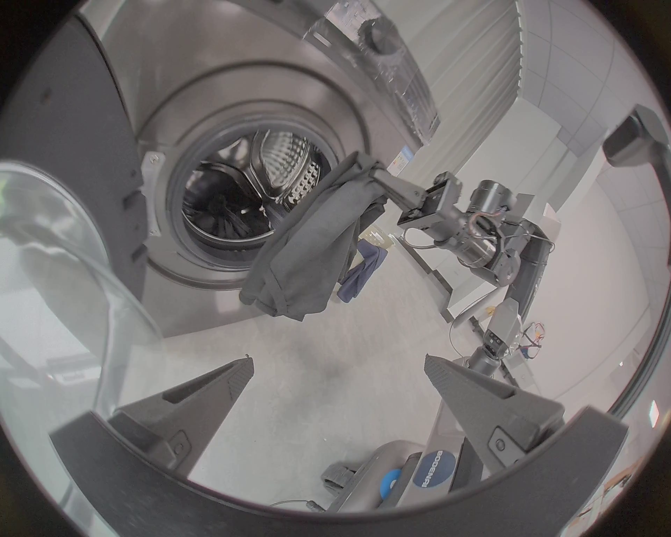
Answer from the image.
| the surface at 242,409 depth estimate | 16.1 inches |
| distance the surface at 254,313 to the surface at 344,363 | 16.8 inches |
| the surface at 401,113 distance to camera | 10.4 inches |
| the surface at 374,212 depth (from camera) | 10.3 inches |
